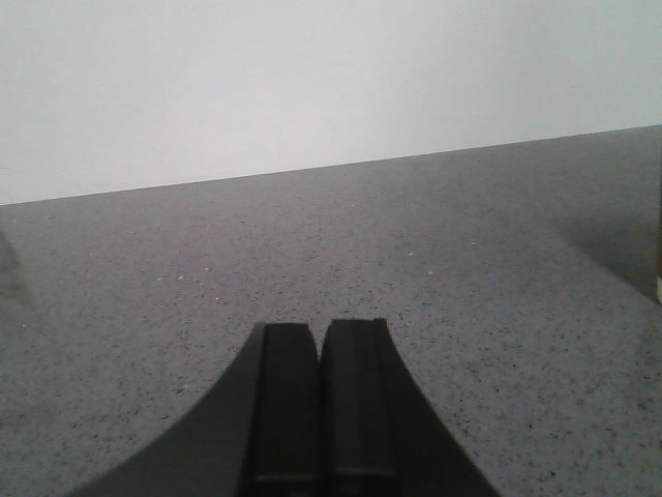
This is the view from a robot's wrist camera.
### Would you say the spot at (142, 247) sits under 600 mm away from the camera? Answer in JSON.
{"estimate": true}

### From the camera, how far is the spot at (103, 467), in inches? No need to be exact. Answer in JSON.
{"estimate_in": 10}

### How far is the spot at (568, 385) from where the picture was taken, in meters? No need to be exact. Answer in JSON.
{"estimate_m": 0.26}

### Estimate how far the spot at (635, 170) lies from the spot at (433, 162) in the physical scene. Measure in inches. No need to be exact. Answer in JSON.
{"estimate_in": 8}

